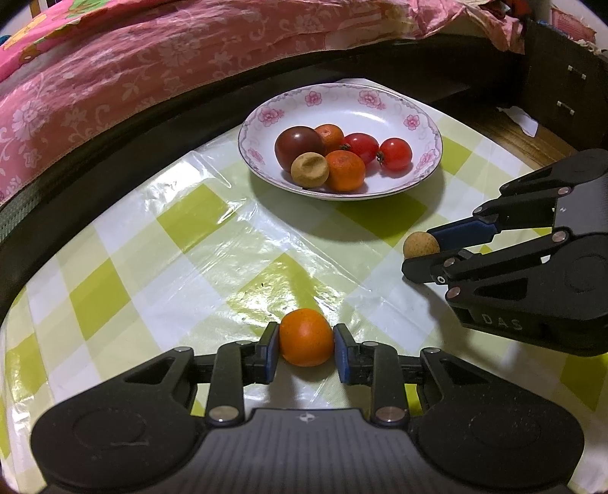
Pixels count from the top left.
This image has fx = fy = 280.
### What is the distance between the small mandarin near (x=306, y=336) and the spot at (x=89, y=119), measured point to point? A rough figure will do.
Looks like 27cm.

### What is the distance between the spot at (x=347, y=463) and the longan near (x=420, y=243), measured point to point? A rough figure will do.
Looks like 15cm.

### What is the distance between the flowered plate near (x=380, y=114) and the spot at (x=510, y=263), measured point to point? A rough figure will do.
Looks like 23cm.

### What is the distance between the spot at (x=309, y=419) and the spot at (x=345, y=276), measured point to point? A rough figure will do.
Looks like 14cm.

### What is the distance between the spot at (x=199, y=128) and the spot at (x=150, y=282), measured point to point? A rough figure will do.
Looks like 17cm.

### The small mandarin near (x=306, y=336) — depth? A rough figure will do.
About 14cm from the camera.

### What is the distance between the camera and the longan near (x=420, y=243)? A rough figure will do.
17cm.

